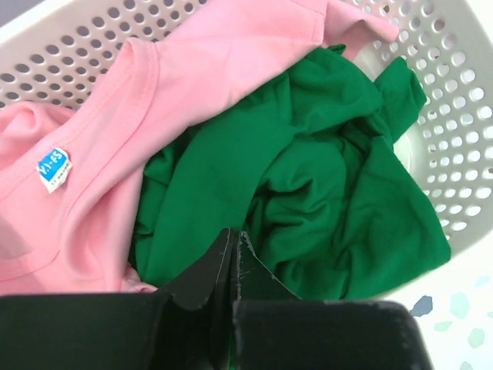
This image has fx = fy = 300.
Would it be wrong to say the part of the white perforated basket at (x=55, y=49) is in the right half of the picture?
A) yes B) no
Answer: A) yes
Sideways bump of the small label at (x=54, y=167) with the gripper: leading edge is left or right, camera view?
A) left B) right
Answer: A) left
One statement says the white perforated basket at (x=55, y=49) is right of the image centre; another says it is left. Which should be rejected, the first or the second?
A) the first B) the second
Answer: A) the first
